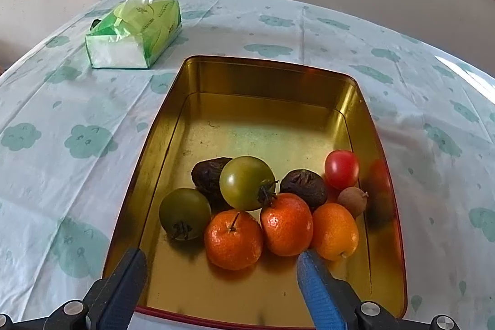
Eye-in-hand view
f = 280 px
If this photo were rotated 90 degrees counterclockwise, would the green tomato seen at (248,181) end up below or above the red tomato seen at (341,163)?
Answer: below
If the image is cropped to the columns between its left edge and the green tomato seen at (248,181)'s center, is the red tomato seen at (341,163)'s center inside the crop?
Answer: no
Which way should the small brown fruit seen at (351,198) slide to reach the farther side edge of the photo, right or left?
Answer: left
